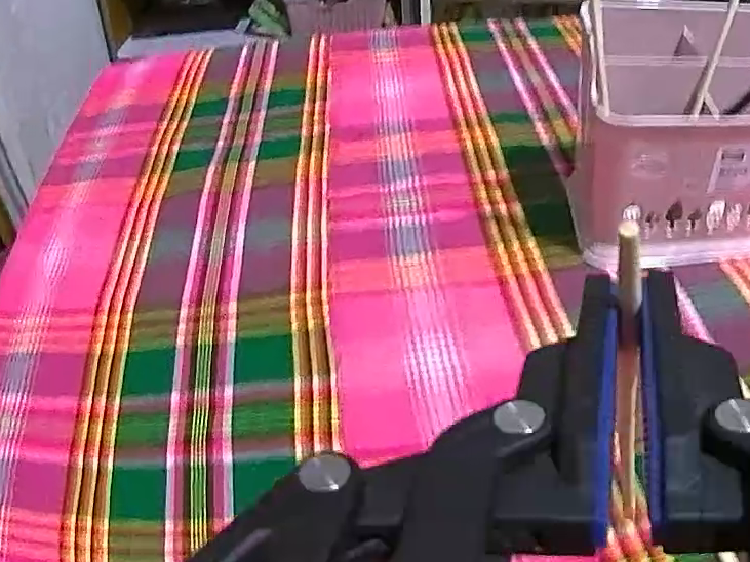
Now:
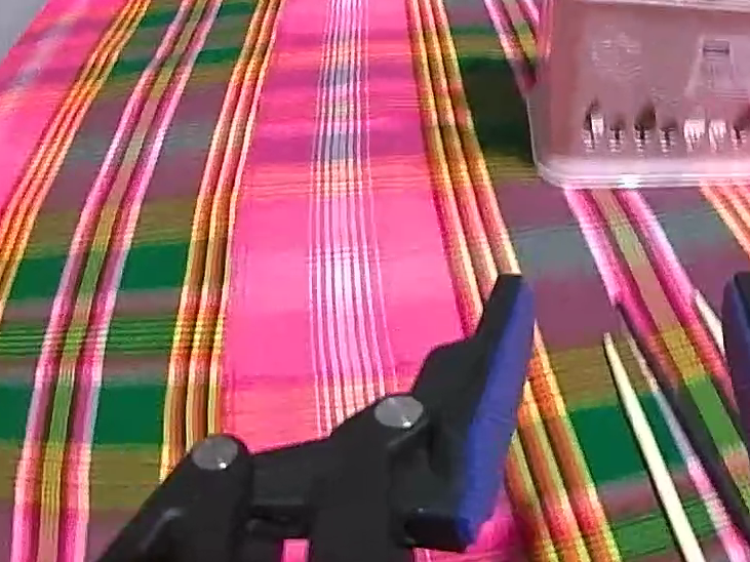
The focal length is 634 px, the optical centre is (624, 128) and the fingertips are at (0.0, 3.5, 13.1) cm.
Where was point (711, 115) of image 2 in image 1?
[728, 203]
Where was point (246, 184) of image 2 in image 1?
[332, 279]
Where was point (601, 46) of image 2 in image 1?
[637, 161]
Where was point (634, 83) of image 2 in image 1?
[664, 186]
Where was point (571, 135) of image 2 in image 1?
[612, 229]
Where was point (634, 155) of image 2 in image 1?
[665, 240]
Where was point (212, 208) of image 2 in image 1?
[306, 304]
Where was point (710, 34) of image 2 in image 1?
[727, 144]
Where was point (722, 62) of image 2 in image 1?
[737, 164]
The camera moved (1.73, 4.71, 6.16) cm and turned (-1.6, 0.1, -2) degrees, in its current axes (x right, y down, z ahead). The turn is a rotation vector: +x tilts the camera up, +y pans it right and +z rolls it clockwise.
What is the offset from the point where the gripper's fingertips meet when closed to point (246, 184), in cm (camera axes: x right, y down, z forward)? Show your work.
Match in image 1: (332, 279)
Lens distortion: too large to triangulate
Depth by eye ≈ 29.0 cm
Right of the camera ≈ -19.9 cm
Down from the camera ≈ 2.9 cm
From the fingertips = (right, down, depth) - fingertips = (-19.9, 2.9, 29.0) - (0.0, 3.5, 13.1) = (-19.9, -0.6, 15.9) cm
Would closing now pinch that exact spot? no
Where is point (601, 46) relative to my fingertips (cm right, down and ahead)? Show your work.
Match in image 1: (637, 161)
Lens distortion: small
With the camera's turn undone = (637, 161) rotated by (1.6, -0.1, 2) degrees = (635, 144)
Parallax in y = 144 - 46 = 98 px
Pixels from centre = 144 - 128 = 16 px
Depth = (focal length × move down - pixels from centre × move ahead) / parallax = (634 × 4.71 - 16 × 6.16) / 98 = (2986.14 - 98.56) / 98 = 2887.58 / 98 = 29.5 cm
Right of the camera = (x - centre x) × depth / focal length = (601 - 624) × 29.5 / 634 = -1.1 cm
Down from the camera = (y - centre y) × depth / focal length = (46 - 128) × 29.5 / 634 = -3.8 cm
From the fingertips = (right, down, depth) - fingertips = (-1.1, -3.8, 29.5) - (0.0, 3.5, 13.1) = (-1.1, -7.3, 16.4) cm
Would closing now pinch that exact spot? no
